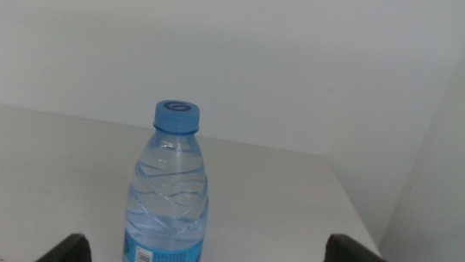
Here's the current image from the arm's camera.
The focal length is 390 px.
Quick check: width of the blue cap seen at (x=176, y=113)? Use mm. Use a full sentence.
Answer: The blue cap seen at (x=176, y=113) has a width of 30 mm.
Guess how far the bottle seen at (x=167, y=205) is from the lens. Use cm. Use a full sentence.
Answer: The bottle seen at (x=167, y=205) lies at roughly 27.7 cm from the camera.
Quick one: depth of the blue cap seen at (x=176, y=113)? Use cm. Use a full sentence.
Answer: Seen from the camera, the blue cap seen at (x=176, y=113) lies at a depth of 26.7 cm.
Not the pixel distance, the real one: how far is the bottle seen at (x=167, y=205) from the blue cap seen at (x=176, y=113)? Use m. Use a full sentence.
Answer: From the bottle seen at (x=167, y=205) to the blue cap seen at (x=176, y=113) it is 0.066 m.
